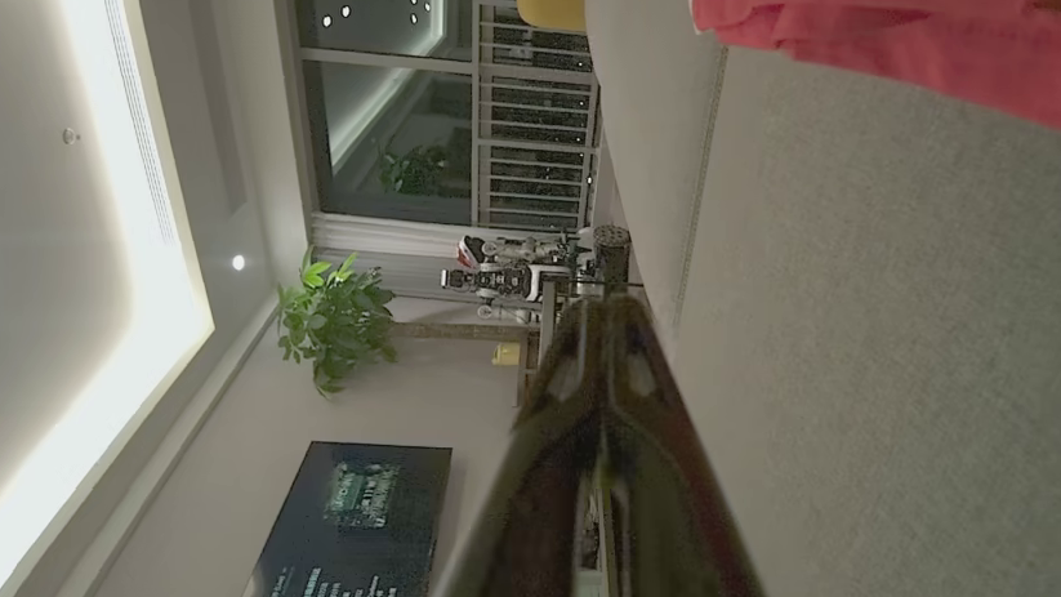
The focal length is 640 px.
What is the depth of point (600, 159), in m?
4.52
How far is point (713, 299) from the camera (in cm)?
41.1
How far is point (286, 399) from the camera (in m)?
3.69
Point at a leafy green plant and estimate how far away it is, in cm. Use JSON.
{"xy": [333, 308], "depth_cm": 384.6}
